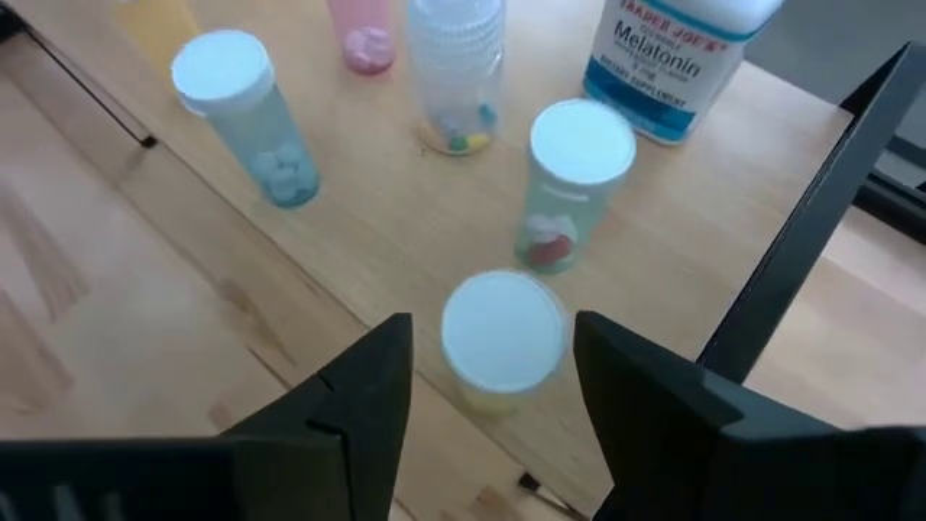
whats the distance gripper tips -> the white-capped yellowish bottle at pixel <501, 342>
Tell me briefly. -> Estimated at 1.2 centimetres.
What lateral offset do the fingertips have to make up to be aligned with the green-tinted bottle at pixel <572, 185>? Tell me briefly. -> For the green-tinted bottle at pixel <572, 185>: 1.6 centimetres right.
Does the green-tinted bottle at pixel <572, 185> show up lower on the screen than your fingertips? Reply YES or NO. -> NO.
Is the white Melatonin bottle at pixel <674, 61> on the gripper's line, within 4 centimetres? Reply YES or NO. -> NO
